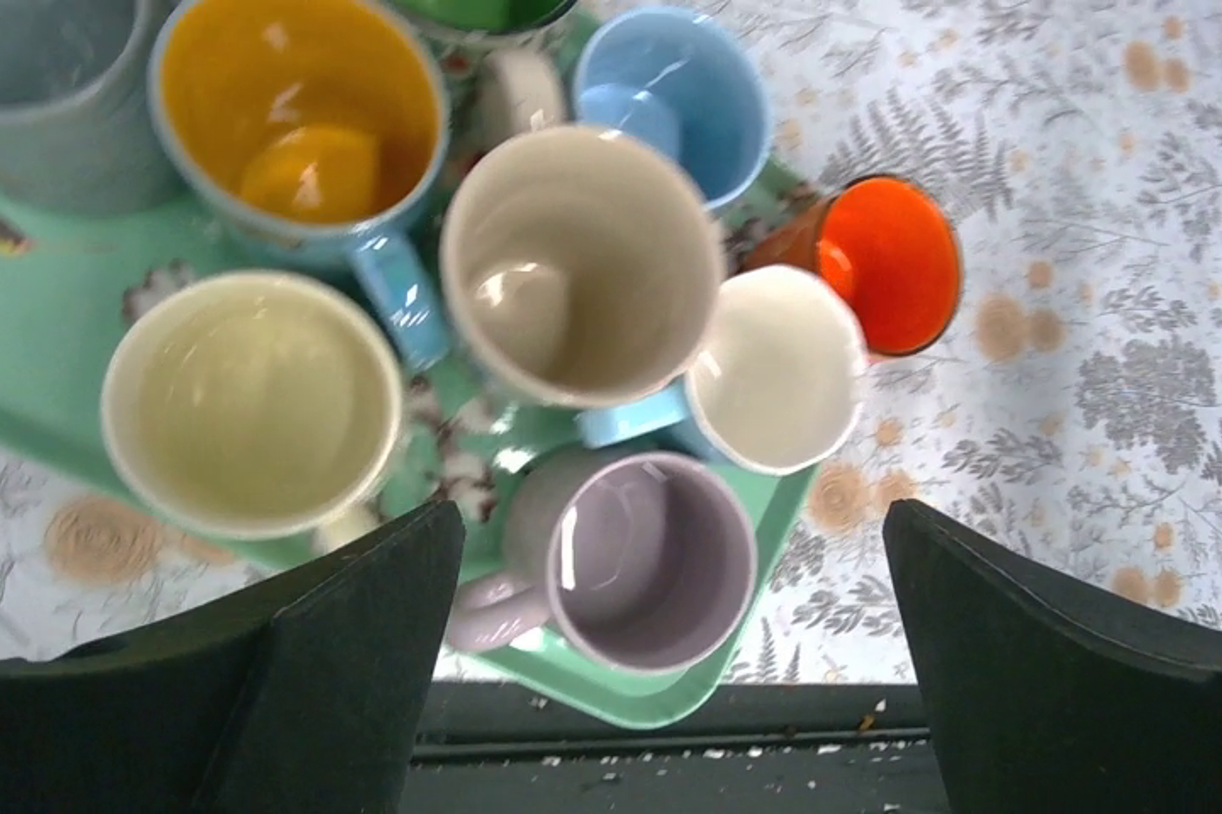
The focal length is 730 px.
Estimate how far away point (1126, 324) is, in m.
0.54
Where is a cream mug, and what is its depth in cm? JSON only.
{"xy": [253, 390], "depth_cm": 31.0}
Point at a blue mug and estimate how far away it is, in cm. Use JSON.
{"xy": [667, 85], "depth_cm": 36.0}
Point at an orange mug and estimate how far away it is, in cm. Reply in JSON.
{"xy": [873, 236], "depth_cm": 39.6}
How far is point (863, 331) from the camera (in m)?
0.41
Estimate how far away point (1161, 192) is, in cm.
56.3
